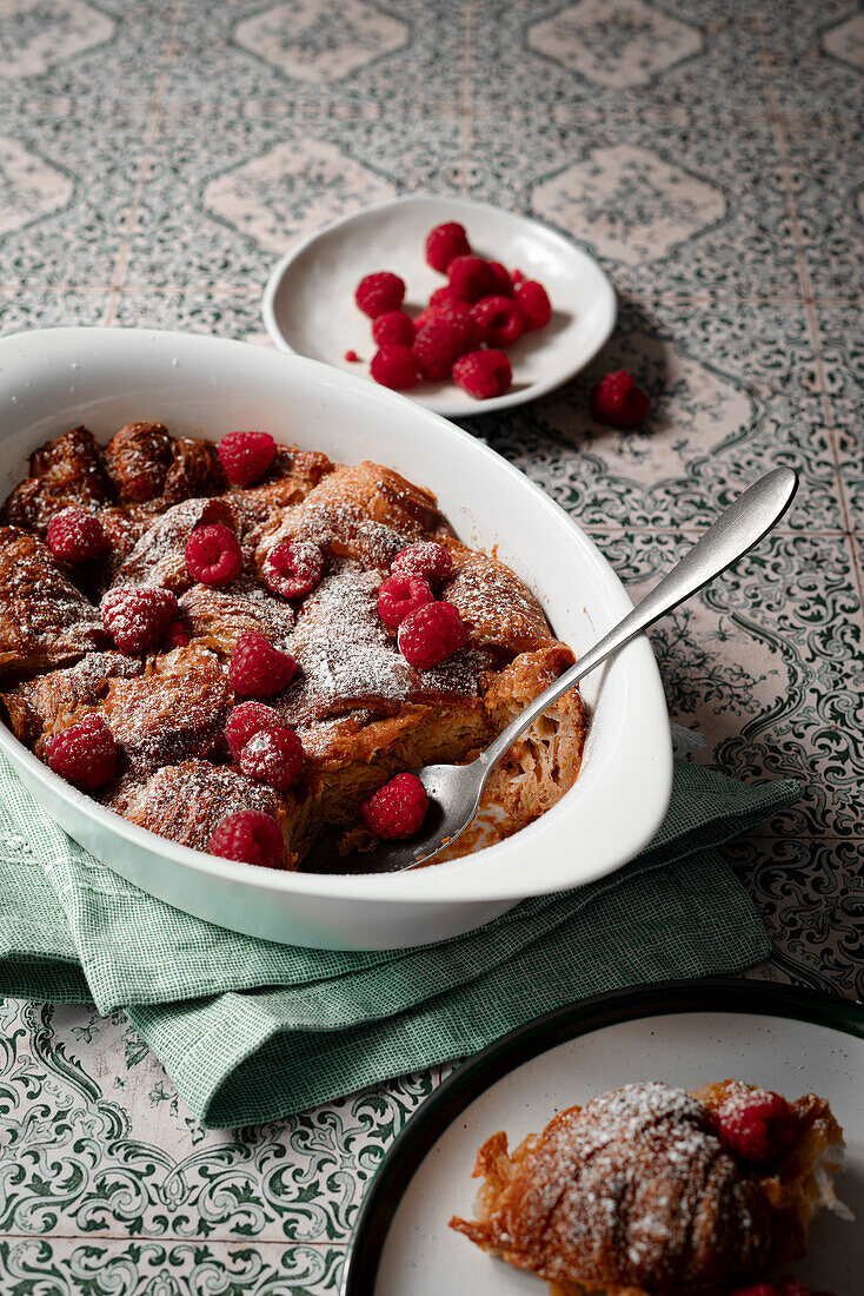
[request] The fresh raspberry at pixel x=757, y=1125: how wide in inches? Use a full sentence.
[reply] The real-world width of the fresh raspberry at pixel x=757, y=1125 is close to 0.8 inches.
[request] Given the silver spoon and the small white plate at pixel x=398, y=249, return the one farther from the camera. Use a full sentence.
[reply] Comparing the small white plate at pixel x=398, y=249 and the silver spoon, the more distant object is the small white plate.
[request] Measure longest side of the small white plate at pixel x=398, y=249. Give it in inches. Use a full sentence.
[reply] A ruler laid along the small white plate at pixel x=398, y=249 would read about 6.3 inches.
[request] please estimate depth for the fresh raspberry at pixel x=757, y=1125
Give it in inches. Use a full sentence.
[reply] The fresh raspberry at pixel x=757, y=1125 is at a depth of 18.9 inches.
